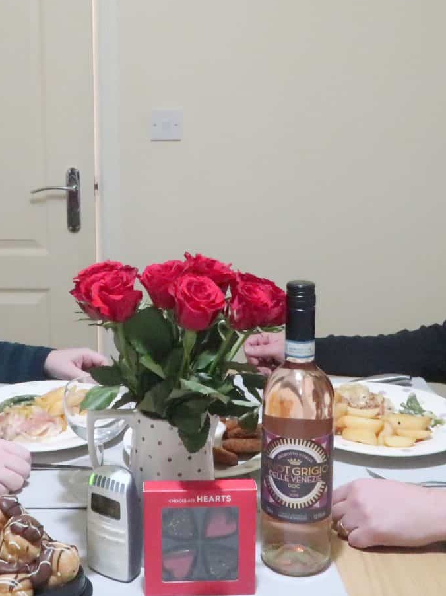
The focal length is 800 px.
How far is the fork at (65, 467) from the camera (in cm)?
114.6
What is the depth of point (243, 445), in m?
1.118
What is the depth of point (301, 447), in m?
0.875
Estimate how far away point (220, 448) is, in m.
1.077
